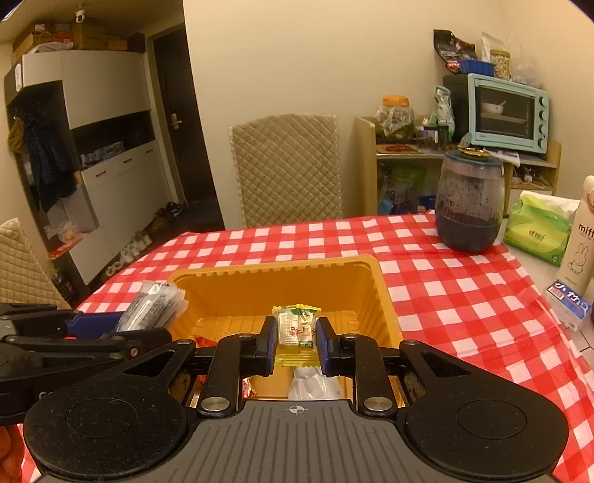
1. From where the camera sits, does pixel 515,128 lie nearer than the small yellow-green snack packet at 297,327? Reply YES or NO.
NO.
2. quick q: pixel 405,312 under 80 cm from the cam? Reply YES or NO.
YES.
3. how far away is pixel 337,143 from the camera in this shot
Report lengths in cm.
100.6 cm.
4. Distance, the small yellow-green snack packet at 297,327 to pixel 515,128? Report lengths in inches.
49.7 in.
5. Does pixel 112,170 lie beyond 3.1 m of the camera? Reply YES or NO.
NO.
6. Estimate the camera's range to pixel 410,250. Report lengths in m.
0.437 m.
